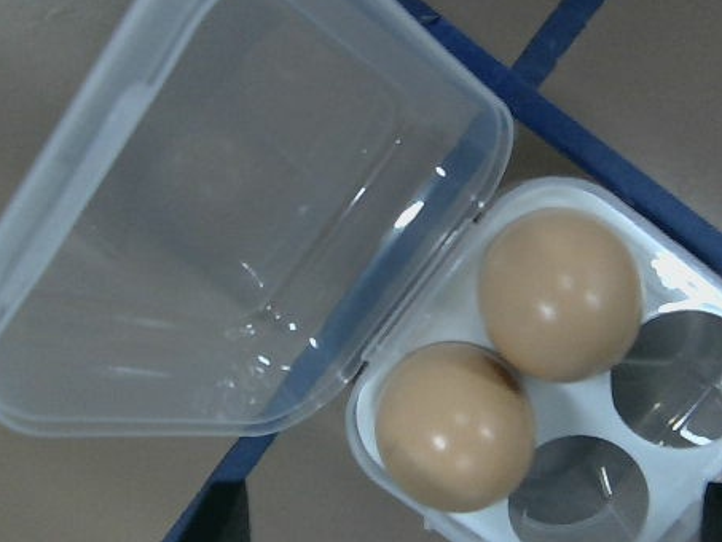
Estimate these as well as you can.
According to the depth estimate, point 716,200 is 0.218m from the camera.
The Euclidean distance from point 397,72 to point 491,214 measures 0.056m.
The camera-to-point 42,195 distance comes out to 0.230m.
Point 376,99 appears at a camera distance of 0.220m.
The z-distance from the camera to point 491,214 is 0.192m.
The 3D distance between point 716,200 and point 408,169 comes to 0.093m.
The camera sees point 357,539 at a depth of 0.250m.
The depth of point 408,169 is 0.222m.
